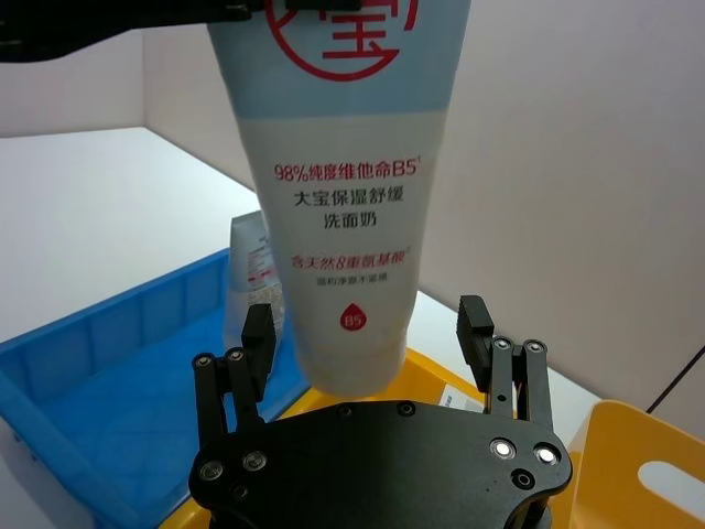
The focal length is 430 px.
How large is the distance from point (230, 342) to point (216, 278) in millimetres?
105

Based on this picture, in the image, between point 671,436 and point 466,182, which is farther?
point 466,182

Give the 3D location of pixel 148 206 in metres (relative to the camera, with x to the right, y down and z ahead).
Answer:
(-0.301, -0.083, 0.629)

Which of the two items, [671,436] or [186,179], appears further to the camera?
[186,179]

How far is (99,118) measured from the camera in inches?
31.30

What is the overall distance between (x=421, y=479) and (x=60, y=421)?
348 millimetres

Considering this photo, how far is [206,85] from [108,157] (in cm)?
20.3

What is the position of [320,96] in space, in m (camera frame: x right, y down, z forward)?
(-0.009, -0.041, 0.107)

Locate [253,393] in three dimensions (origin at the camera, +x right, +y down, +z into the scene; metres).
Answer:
(-0.033, 0.043, 0.142)

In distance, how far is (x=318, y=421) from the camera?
0.117 m

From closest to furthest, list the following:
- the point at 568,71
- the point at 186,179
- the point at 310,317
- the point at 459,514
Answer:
1. the point at 459,514
2. the point at 310,317
3. the point at 568,71
4. the point at 186,179

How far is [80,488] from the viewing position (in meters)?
0.235

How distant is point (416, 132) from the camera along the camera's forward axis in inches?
4.43

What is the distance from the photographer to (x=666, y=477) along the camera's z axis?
0.419 metres

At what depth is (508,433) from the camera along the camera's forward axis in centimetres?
11.1

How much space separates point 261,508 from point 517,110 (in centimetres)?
46.0

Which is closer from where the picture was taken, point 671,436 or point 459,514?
point 459,514

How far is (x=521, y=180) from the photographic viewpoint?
479 millimetres

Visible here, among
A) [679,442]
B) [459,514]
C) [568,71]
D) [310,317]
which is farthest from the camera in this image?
[568,71]

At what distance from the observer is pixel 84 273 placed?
0.483 m

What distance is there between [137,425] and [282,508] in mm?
306

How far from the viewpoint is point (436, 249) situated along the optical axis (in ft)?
1.905

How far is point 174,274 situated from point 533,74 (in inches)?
15.92
